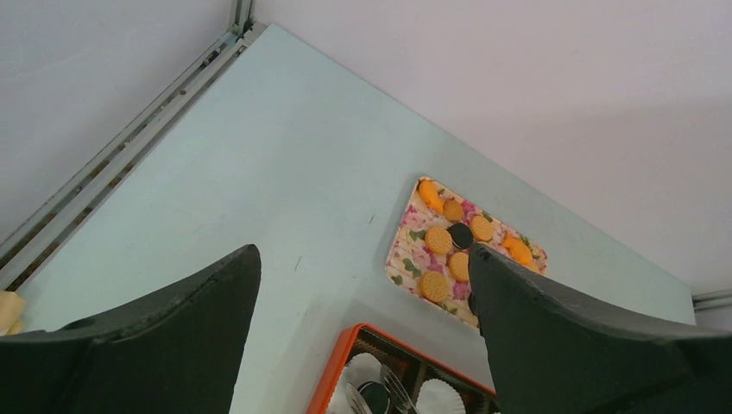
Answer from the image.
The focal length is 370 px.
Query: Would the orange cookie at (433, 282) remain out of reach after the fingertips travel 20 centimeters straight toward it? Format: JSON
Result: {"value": true}
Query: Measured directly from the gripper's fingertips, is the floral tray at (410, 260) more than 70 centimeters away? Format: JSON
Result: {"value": false}
